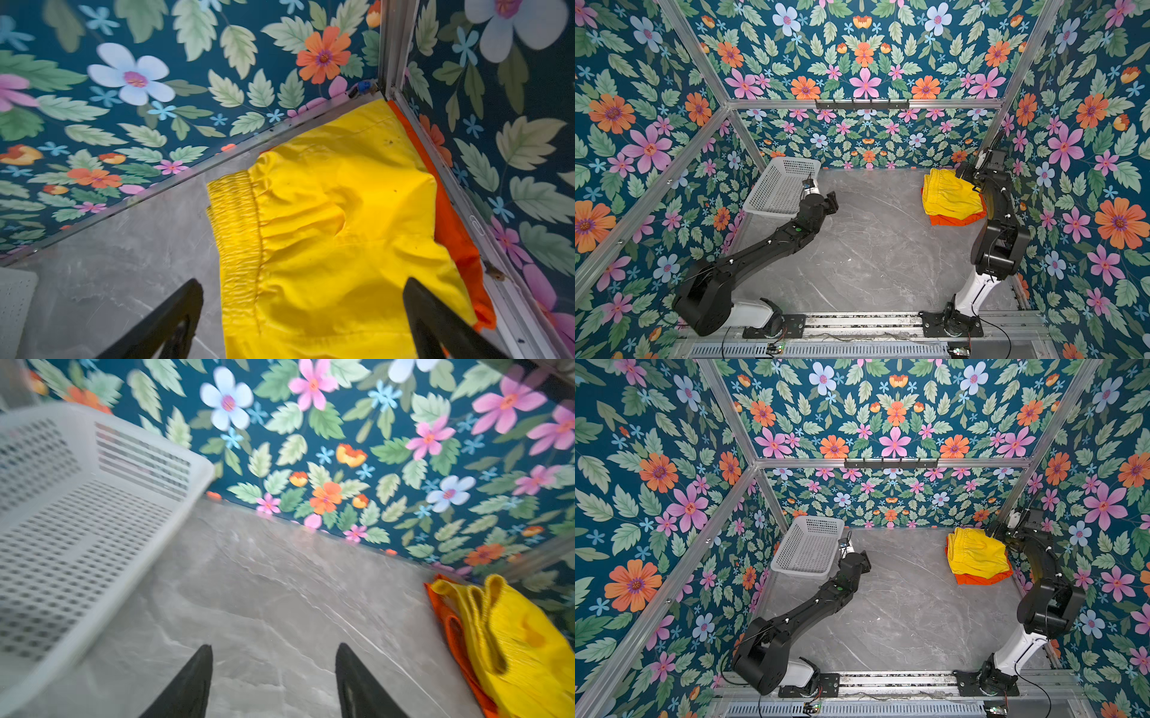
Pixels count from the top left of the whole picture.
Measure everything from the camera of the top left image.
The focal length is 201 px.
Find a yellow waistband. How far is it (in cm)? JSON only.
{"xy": [236, 223], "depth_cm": 24.6}
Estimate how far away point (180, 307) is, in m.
0.082
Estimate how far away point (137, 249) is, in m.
0.411
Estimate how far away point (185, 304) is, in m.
0.084
